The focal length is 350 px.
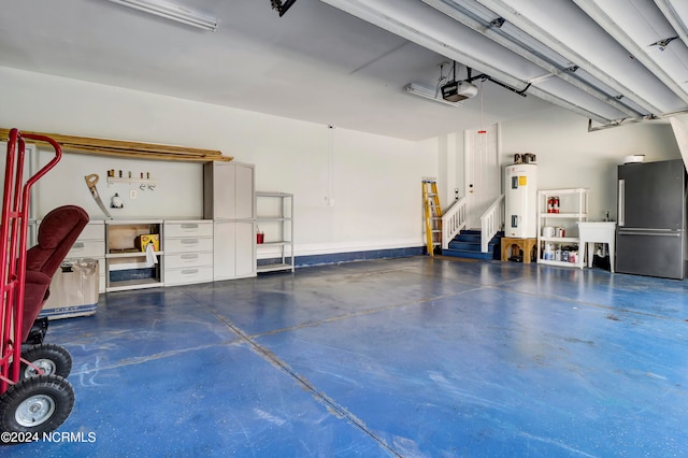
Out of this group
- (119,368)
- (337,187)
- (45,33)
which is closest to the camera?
(119,368)

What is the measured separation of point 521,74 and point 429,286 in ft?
9.97

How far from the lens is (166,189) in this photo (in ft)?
18.5

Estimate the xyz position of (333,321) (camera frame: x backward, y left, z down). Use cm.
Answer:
(-352, 10, 95)

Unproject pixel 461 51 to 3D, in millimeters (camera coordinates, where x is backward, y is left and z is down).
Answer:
(-3297, -1123, -1697)

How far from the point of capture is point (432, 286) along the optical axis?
17.3 feet

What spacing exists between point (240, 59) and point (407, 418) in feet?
14.0

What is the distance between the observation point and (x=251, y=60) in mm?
4312

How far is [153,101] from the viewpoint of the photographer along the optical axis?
216 inches

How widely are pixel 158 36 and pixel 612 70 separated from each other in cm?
488

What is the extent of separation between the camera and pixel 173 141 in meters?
5.67

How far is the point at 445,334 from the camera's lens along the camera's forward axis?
3.13 m

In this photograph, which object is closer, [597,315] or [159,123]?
[597,315]

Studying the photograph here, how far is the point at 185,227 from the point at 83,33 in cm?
261

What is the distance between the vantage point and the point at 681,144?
523 cm

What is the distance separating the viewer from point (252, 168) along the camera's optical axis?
5.89 meters

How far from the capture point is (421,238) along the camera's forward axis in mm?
9523

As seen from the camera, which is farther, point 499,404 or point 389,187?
point 389,187

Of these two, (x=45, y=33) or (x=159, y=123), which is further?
(x=159, y=123)

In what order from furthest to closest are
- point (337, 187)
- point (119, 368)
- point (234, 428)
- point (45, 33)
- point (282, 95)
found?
point (337, 187) > point (282, 95) > point (45, 33) > point (119, 368) > point (234, 428)

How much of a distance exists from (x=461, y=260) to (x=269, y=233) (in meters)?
4.45

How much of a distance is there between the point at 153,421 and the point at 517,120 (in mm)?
9155

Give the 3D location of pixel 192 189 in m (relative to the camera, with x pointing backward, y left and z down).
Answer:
(-5.89, 2.57, -0.67)
